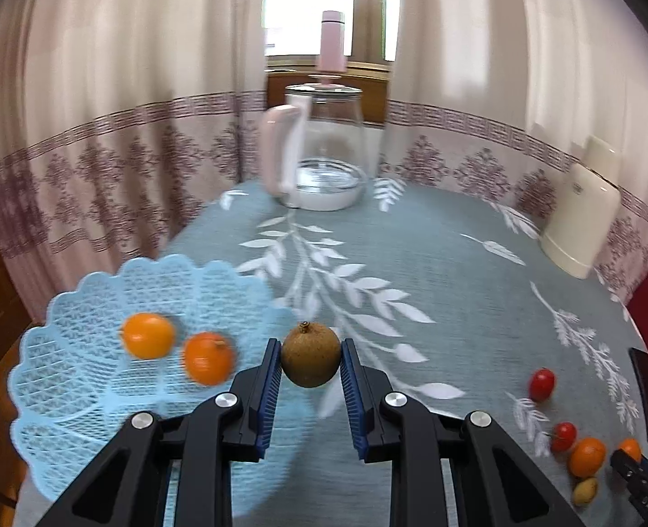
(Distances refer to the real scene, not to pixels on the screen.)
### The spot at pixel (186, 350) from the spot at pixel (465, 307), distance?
27.1 centimetres

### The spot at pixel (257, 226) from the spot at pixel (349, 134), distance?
20.2 centimetres

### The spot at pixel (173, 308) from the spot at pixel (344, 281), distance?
17.0 centimetres

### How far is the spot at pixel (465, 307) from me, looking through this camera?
27.4 centimetres

